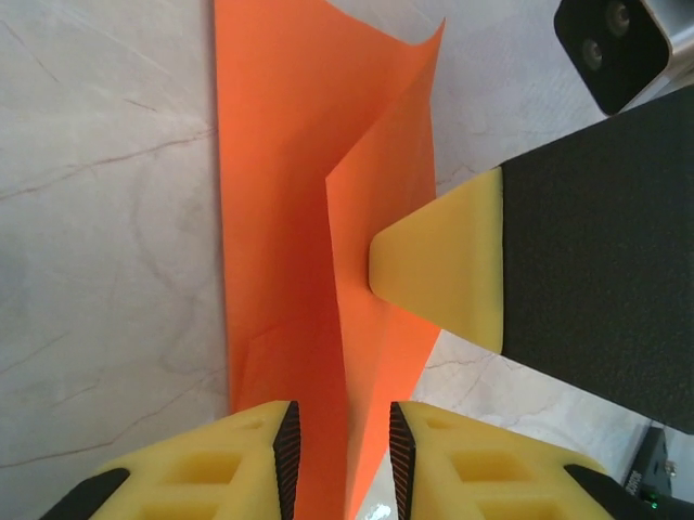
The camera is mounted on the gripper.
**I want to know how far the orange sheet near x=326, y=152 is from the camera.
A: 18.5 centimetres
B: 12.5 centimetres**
B

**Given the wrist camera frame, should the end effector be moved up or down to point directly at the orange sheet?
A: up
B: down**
A

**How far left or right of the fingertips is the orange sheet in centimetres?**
left: 0.5 centimetres

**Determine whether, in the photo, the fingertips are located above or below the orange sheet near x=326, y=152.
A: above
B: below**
B

